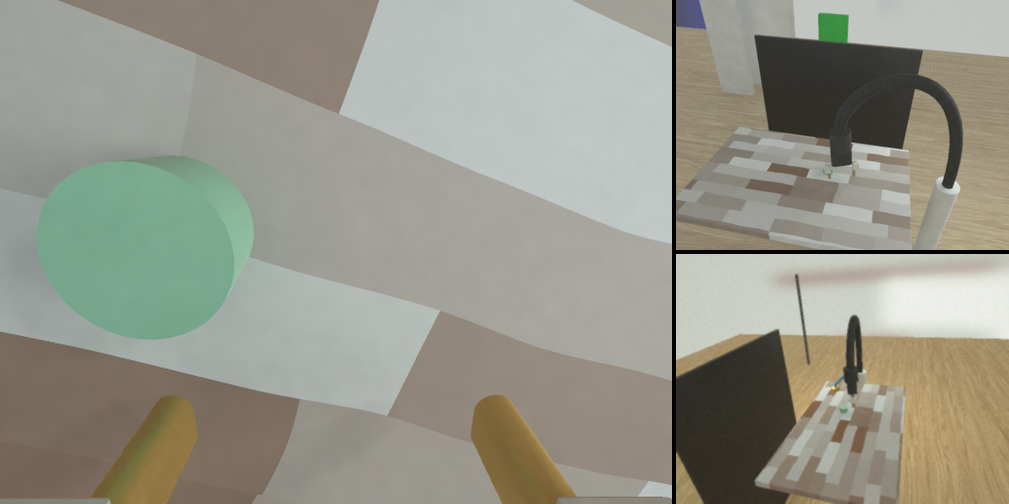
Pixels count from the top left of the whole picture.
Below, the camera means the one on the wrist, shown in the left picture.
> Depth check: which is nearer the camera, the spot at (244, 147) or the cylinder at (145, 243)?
Looks like the cylinder at (145, 243).
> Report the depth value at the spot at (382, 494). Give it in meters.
Maybe 0.146 meters.
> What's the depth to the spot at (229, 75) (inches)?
Looks like 3.6 inches.
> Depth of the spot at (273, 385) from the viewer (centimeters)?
Roughly 12.5 centimeters from the viewpoint.
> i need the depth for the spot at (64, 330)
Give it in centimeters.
I'd estimate 11.3 centimeters.
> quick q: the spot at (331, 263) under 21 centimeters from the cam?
Yes.
